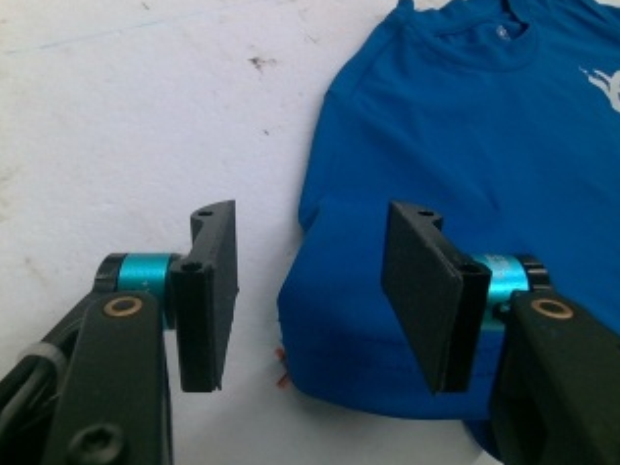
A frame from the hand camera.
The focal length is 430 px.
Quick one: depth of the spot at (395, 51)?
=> 22.9 cm.
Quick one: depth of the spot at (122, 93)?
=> 16.0 cm.
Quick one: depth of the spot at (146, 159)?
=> 14.8 cm.
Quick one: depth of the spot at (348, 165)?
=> 17.6 cm.
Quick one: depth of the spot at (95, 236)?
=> 12.7 cm.
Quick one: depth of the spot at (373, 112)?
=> 19.7 cm.
